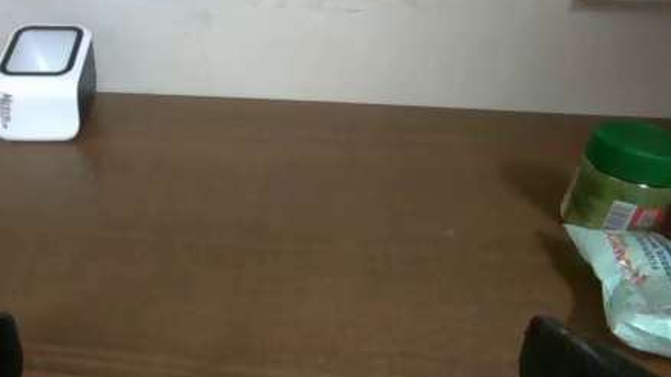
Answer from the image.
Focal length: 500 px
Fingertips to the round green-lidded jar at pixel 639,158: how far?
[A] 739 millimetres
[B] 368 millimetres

[B]

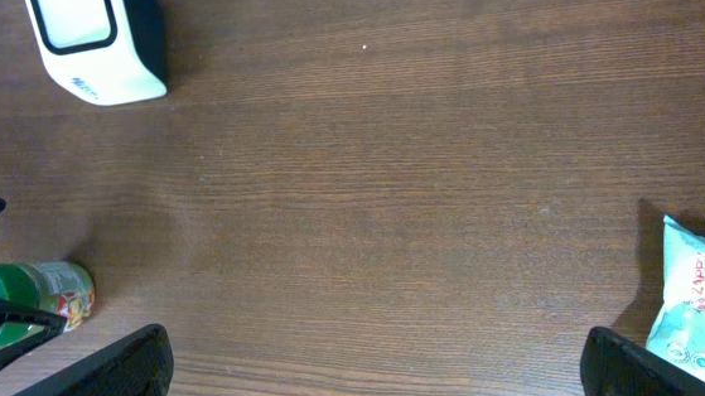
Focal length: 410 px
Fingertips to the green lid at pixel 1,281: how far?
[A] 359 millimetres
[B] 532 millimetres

[A]

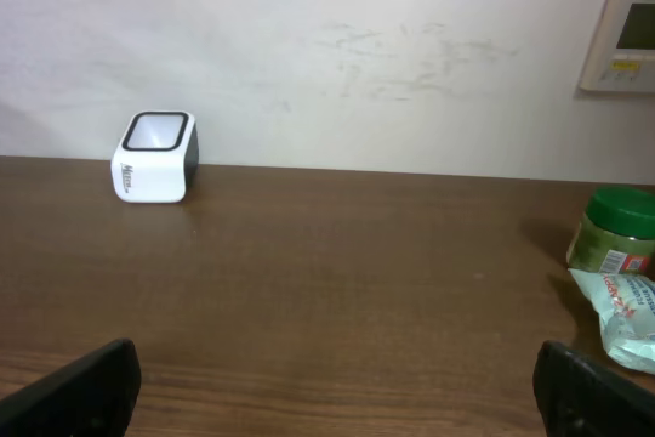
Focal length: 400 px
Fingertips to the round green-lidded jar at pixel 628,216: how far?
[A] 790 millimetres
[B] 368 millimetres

[B]

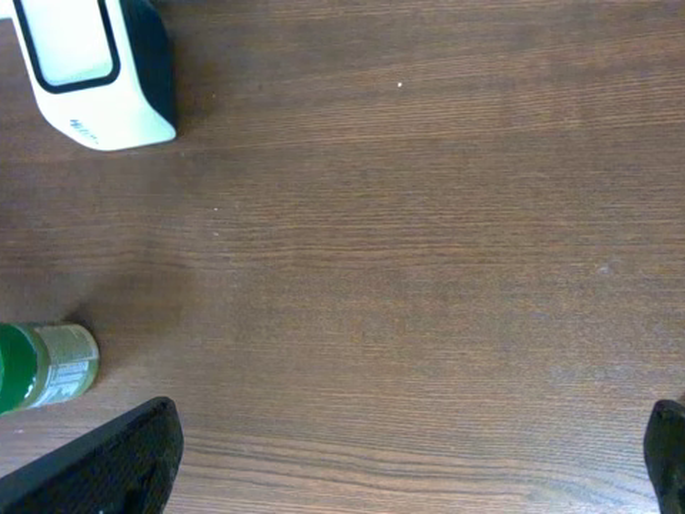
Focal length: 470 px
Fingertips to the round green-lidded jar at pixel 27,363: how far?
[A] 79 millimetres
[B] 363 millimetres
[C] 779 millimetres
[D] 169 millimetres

[B]

